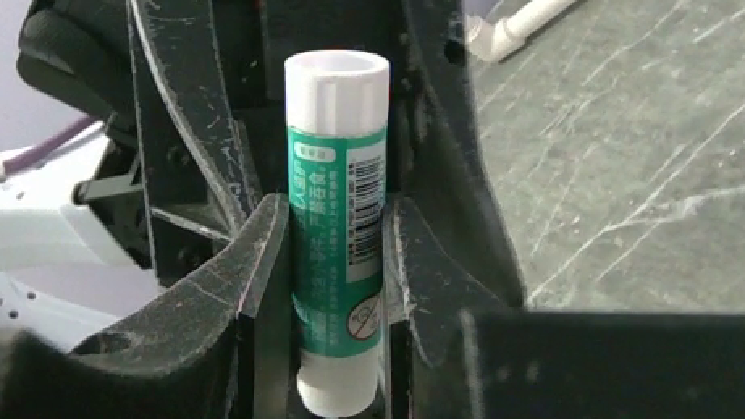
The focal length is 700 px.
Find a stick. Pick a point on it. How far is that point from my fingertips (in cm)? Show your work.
Where the fingertips would meet: pixel (347, 211), depth ≈ 14.9 cm
Stick: pixel (340, 224), depth ≈ 13.3 cm
Forward = object depth - fingertip depth = 13.3 - 14.9 = -1.6 cm
Right of the fingertips ≈ -0.1 cm
Down from the fingertips ≈ 0.0 cm
Distance = √(forward² + right² + down²) = √((-1.6)² + (-0.1)² + 0.0²) = 1.6 cm
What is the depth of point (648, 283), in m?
0.436
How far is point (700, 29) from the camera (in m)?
0.502
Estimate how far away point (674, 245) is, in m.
0.435
